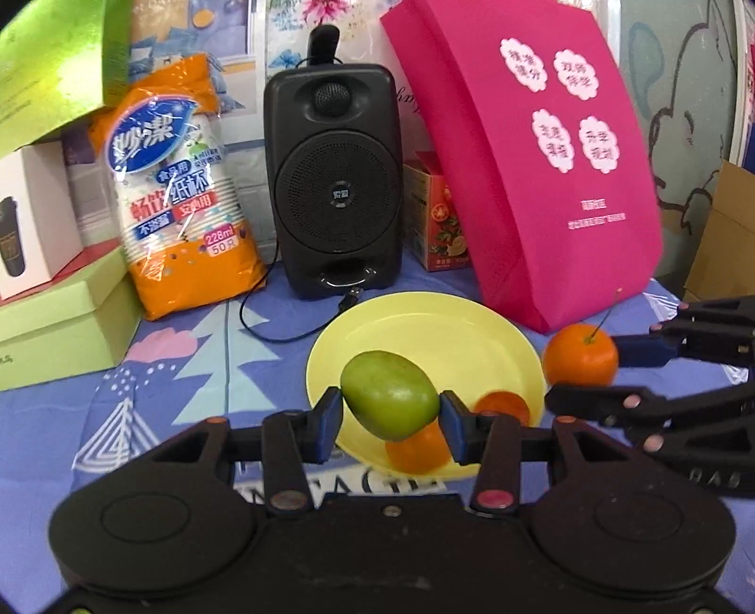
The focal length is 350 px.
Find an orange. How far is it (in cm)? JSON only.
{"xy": [580, 357], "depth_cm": 14.8}
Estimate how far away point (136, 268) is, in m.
0.290
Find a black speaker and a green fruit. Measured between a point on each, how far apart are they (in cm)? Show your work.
Black speaker: at (331, 118), depth: about 27.4 cm
Green fruit: at (391, 397), depth: about 13.6 cm
Offset across the image: about 21.0 cm
Depth offset = 27.4 - 13.6 = 13.8 cm
Distance = sqrt(offset across the image^2 + depth offset^2) = sqrt(21.0^2 + 13.8^2) = 25.1 cm
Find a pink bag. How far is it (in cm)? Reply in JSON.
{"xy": [525, 107], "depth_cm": 29.1}
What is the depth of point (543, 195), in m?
0.293
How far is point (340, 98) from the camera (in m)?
0.269
